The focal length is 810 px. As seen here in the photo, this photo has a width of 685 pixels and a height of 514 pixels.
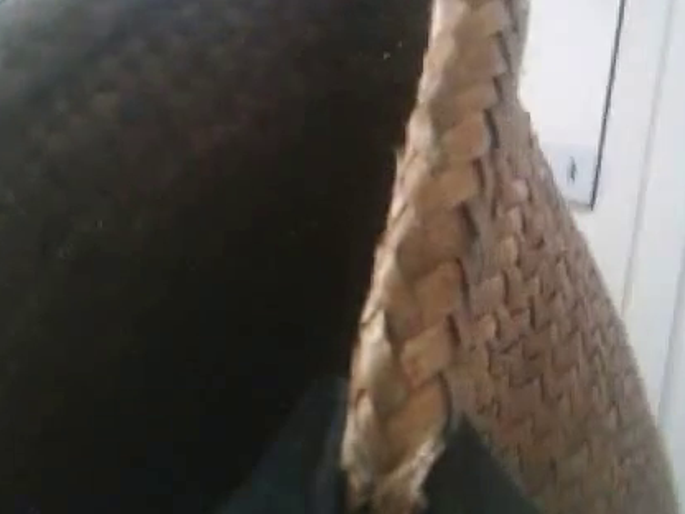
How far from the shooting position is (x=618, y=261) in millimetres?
1082

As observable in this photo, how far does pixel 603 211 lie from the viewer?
1082mm

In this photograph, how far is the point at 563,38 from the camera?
103.4cm

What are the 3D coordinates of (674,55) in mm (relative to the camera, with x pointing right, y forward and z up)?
(412, 986, 251)

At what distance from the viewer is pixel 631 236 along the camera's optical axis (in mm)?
1069

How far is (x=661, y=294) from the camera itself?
1.063 meters

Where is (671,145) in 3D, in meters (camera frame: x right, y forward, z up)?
(0.421, 1.020, 0.142)

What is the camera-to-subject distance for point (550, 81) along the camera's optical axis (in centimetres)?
105.6

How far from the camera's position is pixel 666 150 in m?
1.025

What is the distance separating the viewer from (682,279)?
1.042 meters

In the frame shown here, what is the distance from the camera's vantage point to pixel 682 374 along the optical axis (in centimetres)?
106.4
